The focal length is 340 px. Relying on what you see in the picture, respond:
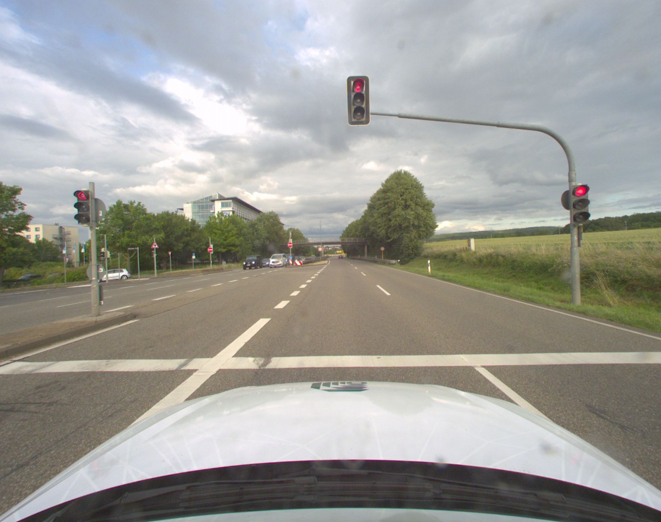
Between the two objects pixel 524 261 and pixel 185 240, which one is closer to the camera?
pixel 524 261

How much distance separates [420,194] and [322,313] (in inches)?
1791

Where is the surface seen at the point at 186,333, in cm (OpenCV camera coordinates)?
(-289, 143, 700)

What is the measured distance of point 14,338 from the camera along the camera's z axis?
643 centimetres

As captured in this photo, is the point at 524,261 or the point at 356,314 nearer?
the point at 356,314

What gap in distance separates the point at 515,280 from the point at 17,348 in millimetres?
19317

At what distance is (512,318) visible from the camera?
7677 mm

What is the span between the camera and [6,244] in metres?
42.6

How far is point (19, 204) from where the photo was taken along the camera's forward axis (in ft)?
148

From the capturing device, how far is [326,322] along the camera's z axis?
758cm

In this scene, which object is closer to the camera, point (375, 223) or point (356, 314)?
point (356, 314)

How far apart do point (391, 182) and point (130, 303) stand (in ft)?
131

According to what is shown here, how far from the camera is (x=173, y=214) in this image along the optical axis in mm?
68260

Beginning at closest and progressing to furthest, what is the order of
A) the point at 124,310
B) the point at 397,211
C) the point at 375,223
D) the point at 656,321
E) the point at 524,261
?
the point at 656,321
the point at 124,310
the point at 524,261
the point at 397,211
the point at 375,223

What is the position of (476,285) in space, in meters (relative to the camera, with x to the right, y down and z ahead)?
(6.42, 1.06, 14.94)

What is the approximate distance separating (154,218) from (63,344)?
58864mm

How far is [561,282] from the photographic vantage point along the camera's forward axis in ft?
48.6

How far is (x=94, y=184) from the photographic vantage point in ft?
27.9

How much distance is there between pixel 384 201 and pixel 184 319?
137 ft

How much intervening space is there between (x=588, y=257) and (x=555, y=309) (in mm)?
6807

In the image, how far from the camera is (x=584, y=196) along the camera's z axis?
31.7 ft

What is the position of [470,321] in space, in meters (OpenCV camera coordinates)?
(3.11, 1.30, 7.56)

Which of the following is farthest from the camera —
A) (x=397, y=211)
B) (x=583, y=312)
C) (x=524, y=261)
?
(x=397, y=211)
